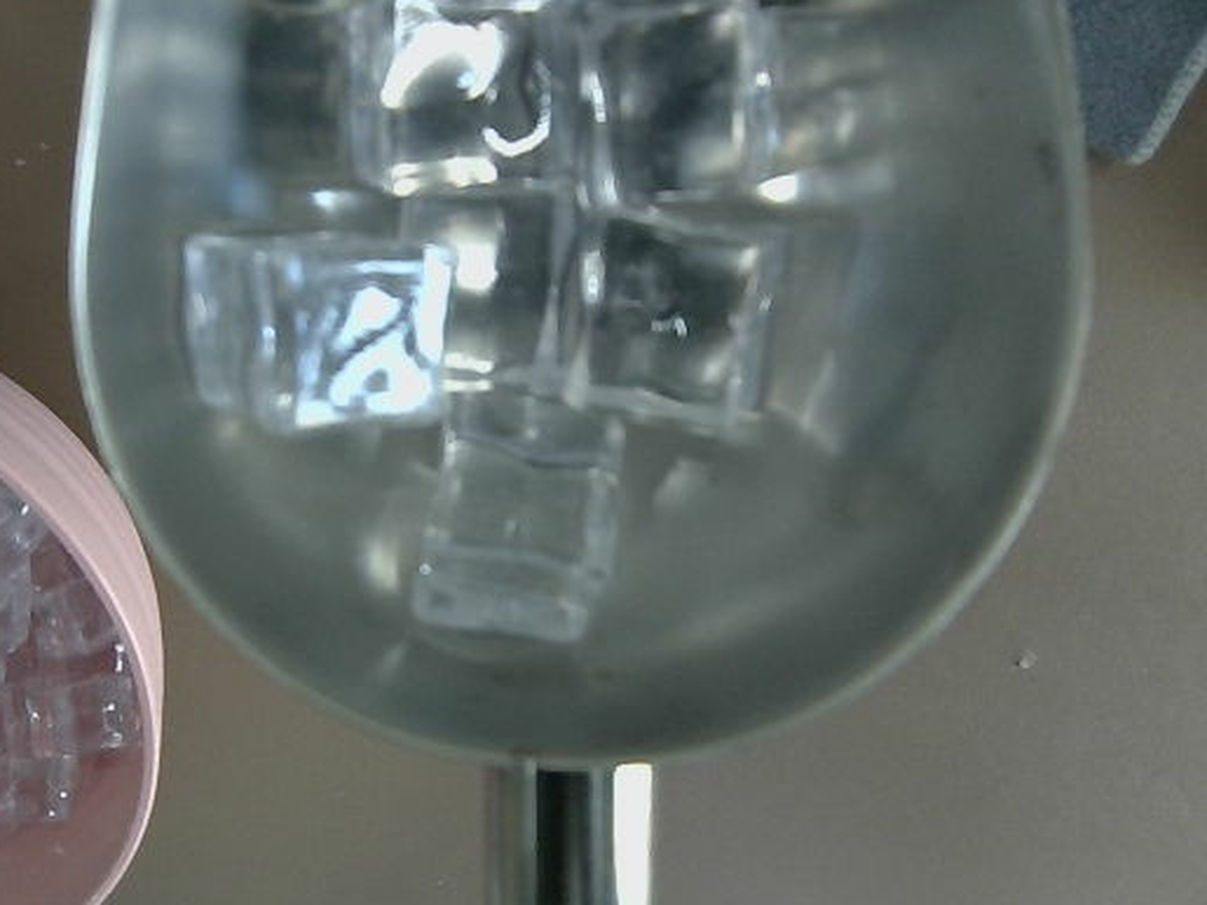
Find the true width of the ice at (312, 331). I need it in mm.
25 mm
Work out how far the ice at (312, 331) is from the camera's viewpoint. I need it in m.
0.104 m
